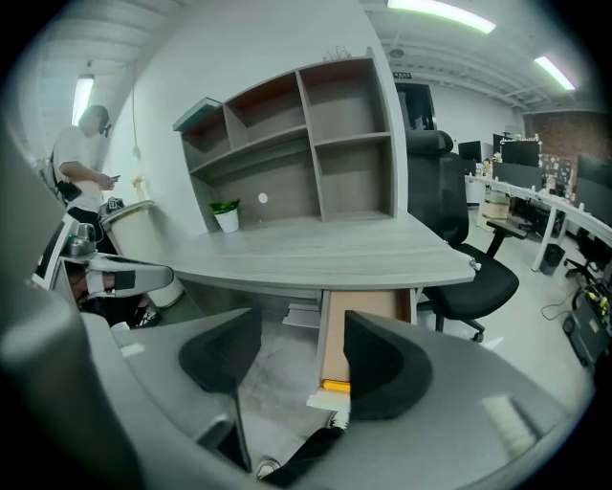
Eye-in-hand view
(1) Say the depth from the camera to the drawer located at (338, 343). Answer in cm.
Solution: Approximately 29.6 cm
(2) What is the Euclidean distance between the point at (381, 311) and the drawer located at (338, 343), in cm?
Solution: Approximately 12.7 cm
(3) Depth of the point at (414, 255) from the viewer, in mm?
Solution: Approximately 255 mm
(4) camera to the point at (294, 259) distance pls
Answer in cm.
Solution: Approximately 33.3 cm
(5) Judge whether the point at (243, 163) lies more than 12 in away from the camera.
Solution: Yes
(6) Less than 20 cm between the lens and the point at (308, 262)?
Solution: No
